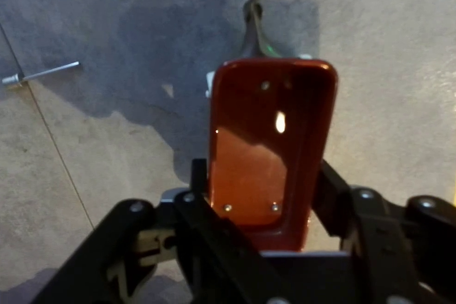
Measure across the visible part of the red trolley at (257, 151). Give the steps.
Actual span: about 5.1 cm
Endpoints: (209, 148), (322, 157)
Apparent span = sqrt((322 - 209)^2 + (157 - 148)^2) = 113 px
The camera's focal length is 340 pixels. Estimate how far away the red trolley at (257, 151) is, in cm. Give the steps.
Depth = focal length * actual span / apparent span = 340 * 5.1 / 113 = 15.3 cm
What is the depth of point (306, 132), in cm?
15.4
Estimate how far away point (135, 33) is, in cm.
16.3
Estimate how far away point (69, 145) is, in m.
0.19
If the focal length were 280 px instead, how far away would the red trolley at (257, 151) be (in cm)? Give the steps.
Depth = focal length * actual span / apparent span = 280 * 5.1 / 113 = 12.6 cm
